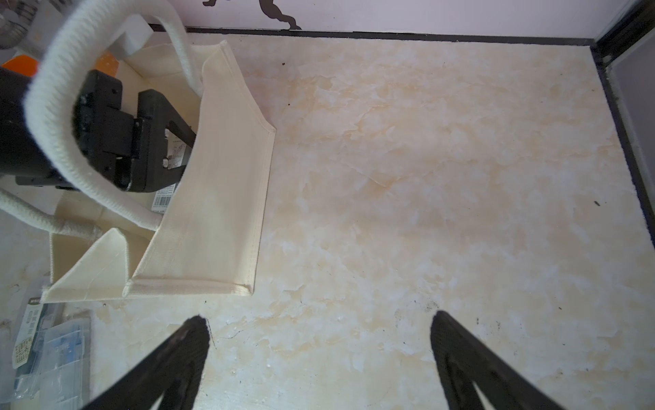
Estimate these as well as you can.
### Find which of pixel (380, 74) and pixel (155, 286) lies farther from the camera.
pixel (380, 74)

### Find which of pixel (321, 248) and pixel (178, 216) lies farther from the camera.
pixel (321, 248)

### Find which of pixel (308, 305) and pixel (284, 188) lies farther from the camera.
pixel (284, 188)

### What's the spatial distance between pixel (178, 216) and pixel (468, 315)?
approximately 33.4 centimeters

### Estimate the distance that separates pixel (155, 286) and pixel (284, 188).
approximately 19.9 centimeters

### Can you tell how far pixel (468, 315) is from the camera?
approximately 28.0 centimeters

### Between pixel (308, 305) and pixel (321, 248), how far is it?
approximately 6.9 centimeters

